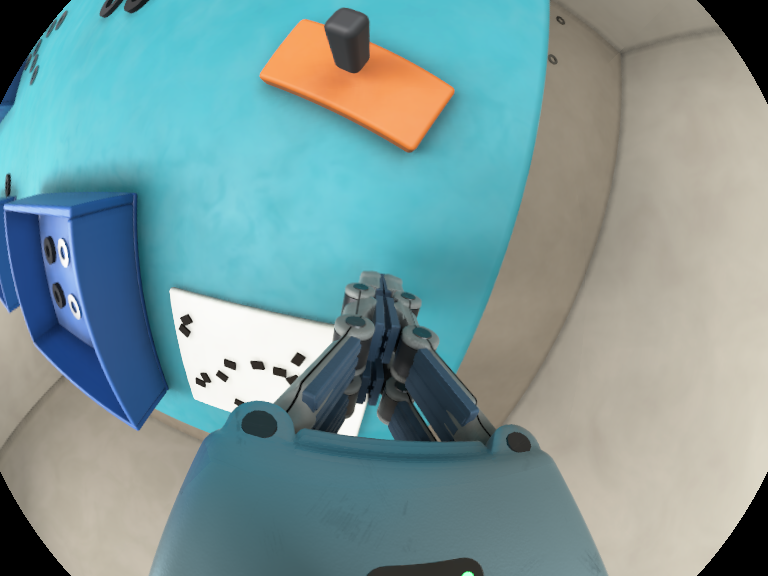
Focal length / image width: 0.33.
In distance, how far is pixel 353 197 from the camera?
0.179 metres

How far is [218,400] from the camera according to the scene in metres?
0.244

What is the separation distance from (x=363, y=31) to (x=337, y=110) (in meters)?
0.070

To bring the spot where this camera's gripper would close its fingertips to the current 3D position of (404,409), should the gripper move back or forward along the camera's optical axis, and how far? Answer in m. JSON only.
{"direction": "back", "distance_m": 0.053}

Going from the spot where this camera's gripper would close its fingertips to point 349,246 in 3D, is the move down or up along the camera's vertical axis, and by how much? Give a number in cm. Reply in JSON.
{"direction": "up", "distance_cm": 5.1}

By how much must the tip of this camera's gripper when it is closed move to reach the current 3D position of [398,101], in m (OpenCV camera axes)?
(0.015, -0.142, -0.010)

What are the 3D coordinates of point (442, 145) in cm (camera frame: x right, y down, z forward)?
(4.3, -10.5, 16.6)

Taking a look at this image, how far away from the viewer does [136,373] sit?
18.3cm

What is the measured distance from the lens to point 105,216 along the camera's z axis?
121mm

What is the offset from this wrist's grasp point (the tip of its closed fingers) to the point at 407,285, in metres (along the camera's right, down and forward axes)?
(0.025, -0.021, 0.060)

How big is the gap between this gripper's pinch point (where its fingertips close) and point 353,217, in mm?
82

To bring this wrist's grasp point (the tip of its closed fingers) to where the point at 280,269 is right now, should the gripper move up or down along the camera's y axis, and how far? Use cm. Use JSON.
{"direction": "up", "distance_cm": 3.4}

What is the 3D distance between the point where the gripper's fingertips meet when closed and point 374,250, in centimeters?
6.7

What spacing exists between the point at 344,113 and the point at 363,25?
2.88 inches

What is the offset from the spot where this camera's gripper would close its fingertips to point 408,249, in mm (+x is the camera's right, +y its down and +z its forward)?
(25, -49, 49)

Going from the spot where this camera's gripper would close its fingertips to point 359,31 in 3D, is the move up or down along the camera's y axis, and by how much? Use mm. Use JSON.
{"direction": "up", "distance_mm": 133}

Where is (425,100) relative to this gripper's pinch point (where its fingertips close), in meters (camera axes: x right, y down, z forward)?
(0.033, -0.144, -0.010)

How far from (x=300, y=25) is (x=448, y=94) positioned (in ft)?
0.400

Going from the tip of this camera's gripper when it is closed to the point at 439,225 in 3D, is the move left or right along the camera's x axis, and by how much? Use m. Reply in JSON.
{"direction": "right", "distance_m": 0.048}

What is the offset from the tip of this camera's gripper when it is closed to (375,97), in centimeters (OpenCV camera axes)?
(0.0, -14.4, -1.1)
